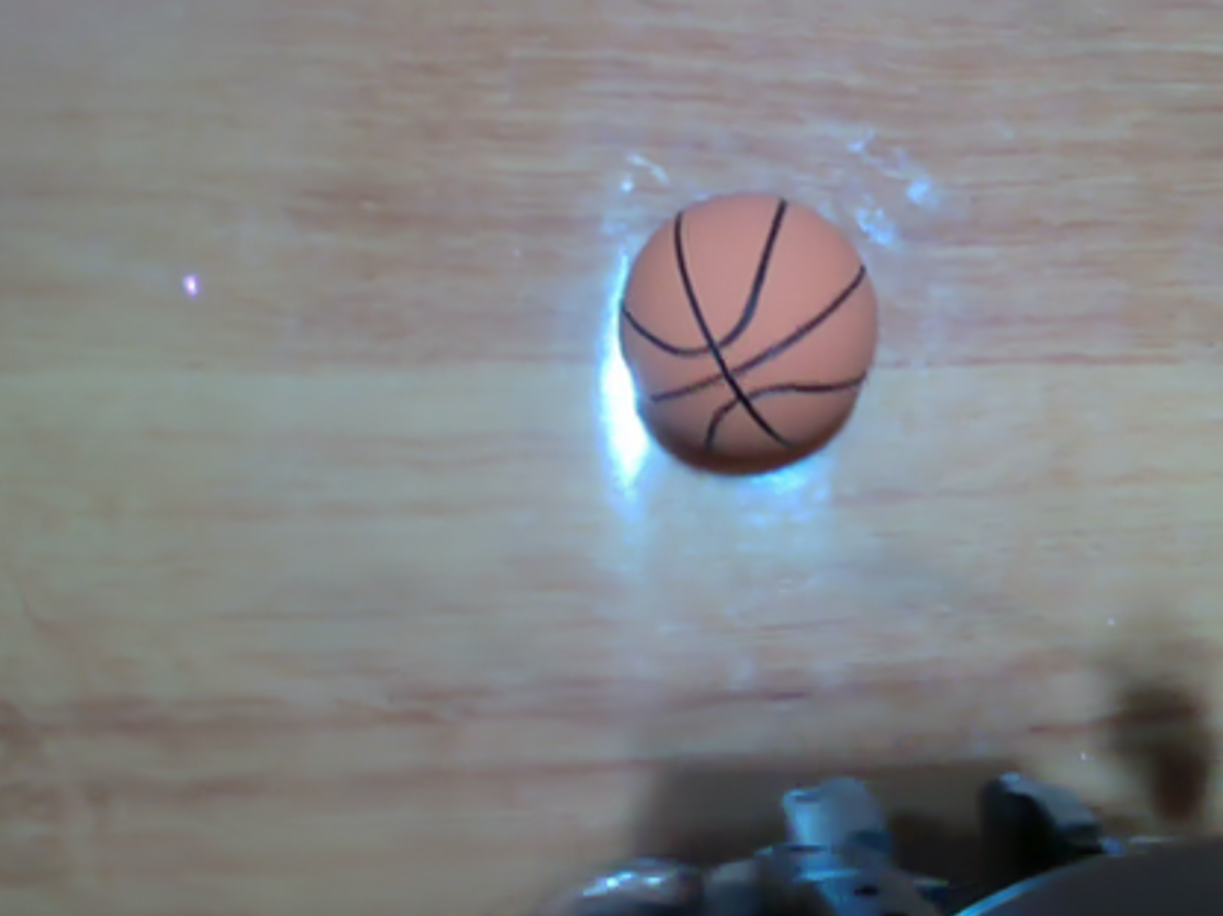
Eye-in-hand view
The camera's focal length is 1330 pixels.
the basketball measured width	5.7 cm
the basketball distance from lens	28.4 cm
